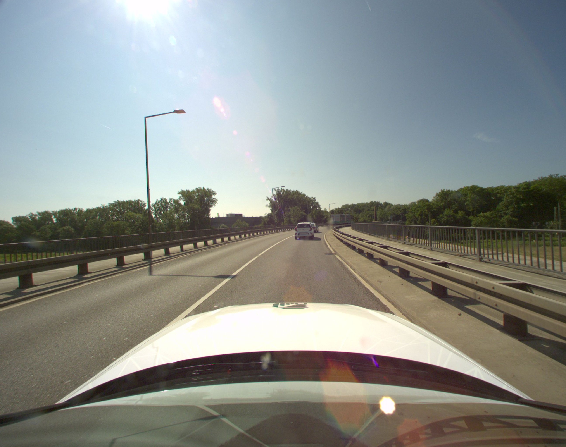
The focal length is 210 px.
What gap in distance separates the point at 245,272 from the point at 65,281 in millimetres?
4712

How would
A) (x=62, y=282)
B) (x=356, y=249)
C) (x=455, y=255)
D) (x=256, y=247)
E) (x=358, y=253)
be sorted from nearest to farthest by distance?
(x=62, y=282)
(x=455, y=255)
(x=358, y=253)
(x=356, y=249)
(x=256, y=247)

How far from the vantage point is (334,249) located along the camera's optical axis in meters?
11.4

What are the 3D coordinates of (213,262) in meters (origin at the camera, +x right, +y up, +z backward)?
(-2.95, -1.58, -8.45)

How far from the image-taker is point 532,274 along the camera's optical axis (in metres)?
4.65

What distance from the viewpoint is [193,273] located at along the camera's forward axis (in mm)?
6542

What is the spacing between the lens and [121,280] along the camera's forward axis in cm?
596

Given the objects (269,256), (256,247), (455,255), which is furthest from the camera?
(256,247)

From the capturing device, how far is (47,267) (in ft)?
17.5

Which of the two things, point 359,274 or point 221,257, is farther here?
point 221,257

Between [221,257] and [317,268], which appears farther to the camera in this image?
[221,257]

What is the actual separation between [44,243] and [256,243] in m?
10.3

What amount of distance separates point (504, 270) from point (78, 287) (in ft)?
34.2

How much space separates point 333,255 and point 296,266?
2706 millimetres

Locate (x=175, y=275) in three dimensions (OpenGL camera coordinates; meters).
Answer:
(-3.30, -1.58, -6.30)

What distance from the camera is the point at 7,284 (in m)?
5.48

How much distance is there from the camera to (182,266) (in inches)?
301

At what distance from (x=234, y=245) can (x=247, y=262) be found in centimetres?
706

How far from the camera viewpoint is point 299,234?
17886 millimetres

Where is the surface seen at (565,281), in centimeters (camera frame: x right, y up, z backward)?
(543, -113, -413)

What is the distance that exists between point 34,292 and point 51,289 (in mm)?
259

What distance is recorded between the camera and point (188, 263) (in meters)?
8.17

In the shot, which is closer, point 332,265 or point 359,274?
point 359,274
